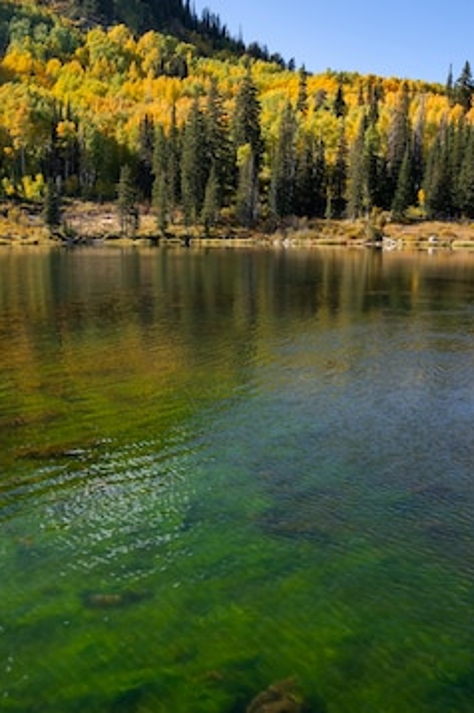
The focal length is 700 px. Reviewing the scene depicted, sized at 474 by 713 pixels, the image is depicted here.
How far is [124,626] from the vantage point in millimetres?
12450

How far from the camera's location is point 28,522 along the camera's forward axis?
16474 millimetres

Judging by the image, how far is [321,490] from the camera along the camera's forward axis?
1903 cm

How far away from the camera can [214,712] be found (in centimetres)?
1045

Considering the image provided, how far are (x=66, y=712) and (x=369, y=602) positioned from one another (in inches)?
245

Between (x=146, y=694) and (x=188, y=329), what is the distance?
109ft

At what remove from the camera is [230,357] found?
35382 mm

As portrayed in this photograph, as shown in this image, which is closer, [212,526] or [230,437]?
[212,526]

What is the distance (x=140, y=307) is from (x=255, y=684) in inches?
1691

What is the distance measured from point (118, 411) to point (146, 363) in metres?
8.03

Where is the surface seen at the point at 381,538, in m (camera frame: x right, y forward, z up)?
(3.33, 16.28, -4.25)

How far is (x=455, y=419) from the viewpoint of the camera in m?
26.4

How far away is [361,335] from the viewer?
42.9m

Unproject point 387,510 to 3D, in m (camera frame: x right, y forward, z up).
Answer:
(3.80, 17.90, -3.95)

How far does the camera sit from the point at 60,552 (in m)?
15.1

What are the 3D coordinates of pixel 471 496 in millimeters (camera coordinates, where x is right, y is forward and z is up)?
(6229, 19020, -3788)

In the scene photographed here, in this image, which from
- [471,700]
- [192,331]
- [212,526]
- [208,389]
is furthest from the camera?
[192,331]

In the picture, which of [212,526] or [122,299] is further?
[122,299]

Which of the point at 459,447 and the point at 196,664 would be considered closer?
the point at 196,664

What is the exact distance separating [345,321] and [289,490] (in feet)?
98.9

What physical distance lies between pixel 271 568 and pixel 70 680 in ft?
17.0

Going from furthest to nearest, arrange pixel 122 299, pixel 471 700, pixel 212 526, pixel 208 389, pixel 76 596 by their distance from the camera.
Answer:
pixel 122 299, pixel 208 389, pixel 212 526, pixel 76 596, pixel 471 700

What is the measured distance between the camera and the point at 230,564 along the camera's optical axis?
48.7ft
